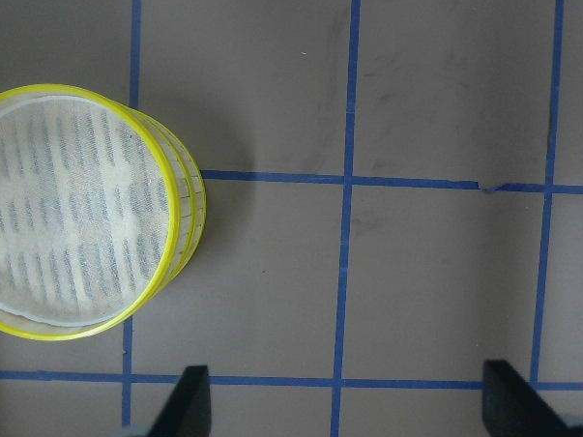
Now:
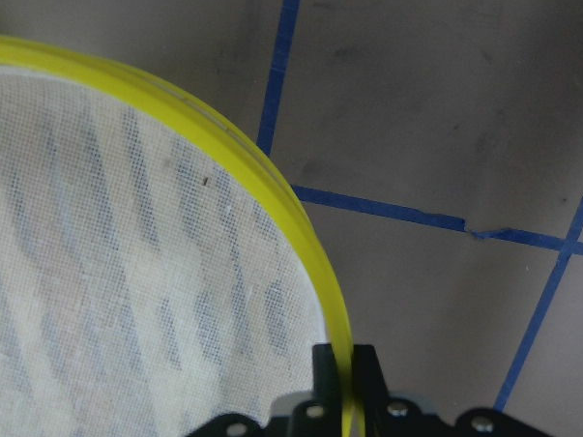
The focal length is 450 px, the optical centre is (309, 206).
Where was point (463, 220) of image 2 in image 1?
[477, 182]
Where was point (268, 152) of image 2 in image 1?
[352, 159]
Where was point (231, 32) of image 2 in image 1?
[322, 97]
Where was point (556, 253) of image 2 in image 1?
[542, 195]
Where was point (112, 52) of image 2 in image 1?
[260, 119]
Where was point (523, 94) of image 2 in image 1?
[491, 101]
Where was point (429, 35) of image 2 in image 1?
[430, 80]
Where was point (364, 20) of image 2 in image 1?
[393, 79]
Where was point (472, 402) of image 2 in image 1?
[518, 314]
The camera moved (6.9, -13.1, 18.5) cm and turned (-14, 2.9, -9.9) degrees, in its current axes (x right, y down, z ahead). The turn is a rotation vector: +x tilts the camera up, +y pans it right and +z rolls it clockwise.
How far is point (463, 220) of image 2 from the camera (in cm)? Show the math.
In image 1: (477, 182)
Lens distortion: small
Without the rotation = (477, 182) rotated by (14, -2.9, 9.9) degrees = (468, 99)
Parallax in y = 99 - 220 = -121 px
Pixels from centre = 99 - 206 = -107 px
Depth = (focal length · move down - pixels from centre · move ahead) / parallax = (450 · (-13.1) - (-107) · 18.5) / (-121) = (-5895 - (-1979.5)) / (-121) = -3915.5 / (-121) = 32.4 cm
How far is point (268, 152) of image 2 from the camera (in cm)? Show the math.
In image 1: (352, 159)
Lens distortion: small
Without the rotation = (352, 159) rotated by (14, -2.9, 9.9) degrees = (349, 50)
Parallax in y = 50 - 152 = -102 px
Pixels from centre = 50 - 206 = -156 px
Depth = (focal length · move down - pixels from centre · move ahead) / parallax = (450 · (-13.1) - (-156) · 18.5) / (-102) = (-5895 - (-2886)) / (-102) = -3009 / (-102) = 29.5 cm
